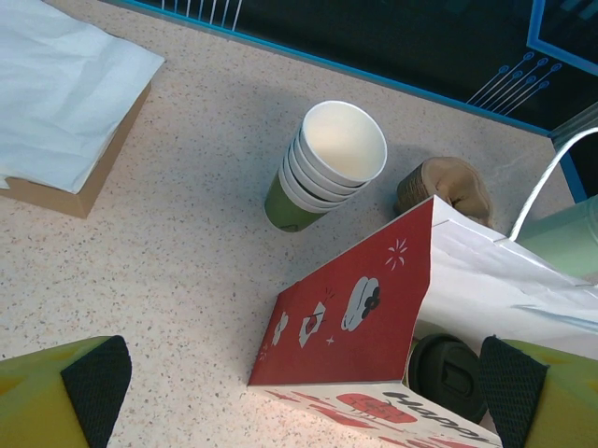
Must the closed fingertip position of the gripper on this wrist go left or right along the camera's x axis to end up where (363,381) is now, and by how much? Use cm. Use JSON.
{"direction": "right", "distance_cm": 3.3}

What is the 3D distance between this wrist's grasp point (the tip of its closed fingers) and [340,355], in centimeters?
14.4

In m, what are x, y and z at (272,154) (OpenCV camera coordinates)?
(-0.037, -0.097, 0.514)

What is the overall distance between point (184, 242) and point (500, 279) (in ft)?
1.05

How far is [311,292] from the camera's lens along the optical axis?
13.05 inches

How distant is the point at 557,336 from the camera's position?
31.5 centimetres

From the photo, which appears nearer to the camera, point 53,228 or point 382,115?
point 53,228

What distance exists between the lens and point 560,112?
2.627 feet

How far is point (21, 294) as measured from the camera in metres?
0.34

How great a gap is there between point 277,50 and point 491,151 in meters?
0.46

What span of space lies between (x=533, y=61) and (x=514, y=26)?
10.3 centimetres

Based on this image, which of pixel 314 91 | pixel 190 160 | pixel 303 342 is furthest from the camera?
pixel 314 91

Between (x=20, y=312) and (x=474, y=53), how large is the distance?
2.530 ft

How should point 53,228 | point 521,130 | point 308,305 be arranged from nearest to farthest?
point 308,305 → point 53,228 → point 521,130

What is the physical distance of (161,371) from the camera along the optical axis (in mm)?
359

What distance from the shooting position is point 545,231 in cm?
55.4

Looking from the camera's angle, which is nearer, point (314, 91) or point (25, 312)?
point (25, 312)

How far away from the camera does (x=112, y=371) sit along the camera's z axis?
3.39 inches

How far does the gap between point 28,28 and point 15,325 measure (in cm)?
31.0

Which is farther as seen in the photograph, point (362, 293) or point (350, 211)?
point (350, 211)

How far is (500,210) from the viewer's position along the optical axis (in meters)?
0.66

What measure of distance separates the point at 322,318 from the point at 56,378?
0.744 feet

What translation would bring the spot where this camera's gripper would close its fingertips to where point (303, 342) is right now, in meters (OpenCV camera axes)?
(0.002, 0.062, 0.202)

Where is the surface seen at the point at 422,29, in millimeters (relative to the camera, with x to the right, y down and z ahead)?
(210, -330, 612)

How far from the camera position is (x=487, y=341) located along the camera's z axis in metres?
0.09

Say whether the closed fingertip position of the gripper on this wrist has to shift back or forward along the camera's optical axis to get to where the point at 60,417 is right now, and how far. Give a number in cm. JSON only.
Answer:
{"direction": "back", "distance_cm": 2.4}

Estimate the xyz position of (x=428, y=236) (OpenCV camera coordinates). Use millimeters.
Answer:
(72, 7, 203)
